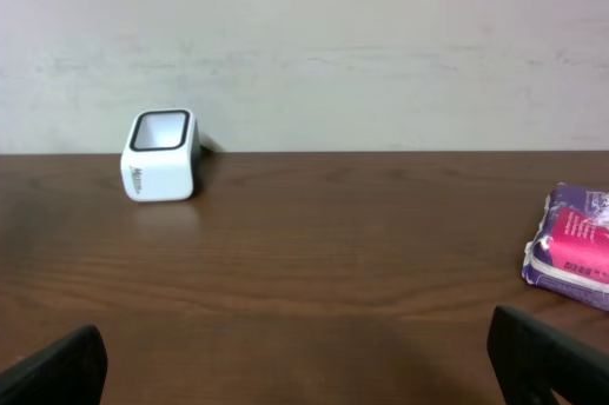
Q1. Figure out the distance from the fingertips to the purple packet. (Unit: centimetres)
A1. 31.6 centimetres

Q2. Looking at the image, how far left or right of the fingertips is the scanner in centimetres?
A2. 15.6 centimetres to the left

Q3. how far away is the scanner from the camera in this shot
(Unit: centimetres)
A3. 47.0 centimetres

